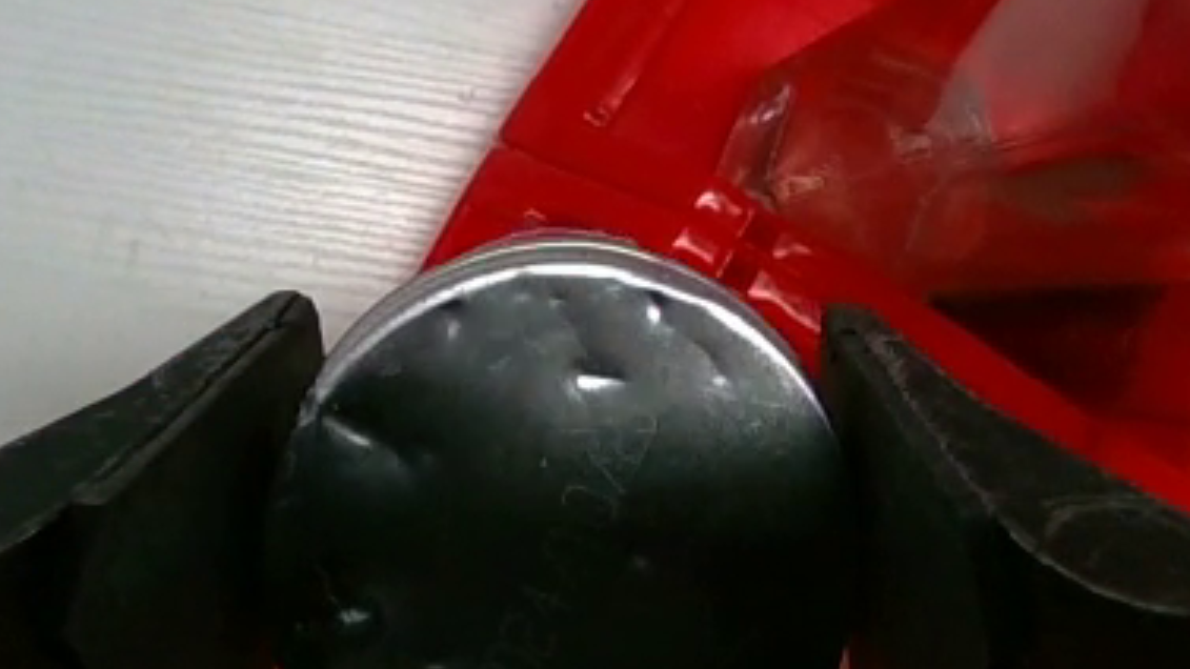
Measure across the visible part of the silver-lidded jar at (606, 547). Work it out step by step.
True size ≈ 5.4 cm
Edges: (269, 547), (853, 547)
Size in the image = 853 − 269 = 584 px
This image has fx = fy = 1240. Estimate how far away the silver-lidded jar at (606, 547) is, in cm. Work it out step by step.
Distance = focal length × true size / size in the image = 1240 × 5.4 / 584 = 11.5 cm
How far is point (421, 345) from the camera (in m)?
0.12
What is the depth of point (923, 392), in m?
0.11
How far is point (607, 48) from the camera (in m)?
0.30
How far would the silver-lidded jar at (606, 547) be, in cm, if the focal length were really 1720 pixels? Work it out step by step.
Distance = focal length × true size / size in the image = 1720 × 5.4 / 584 = 15.9 cm
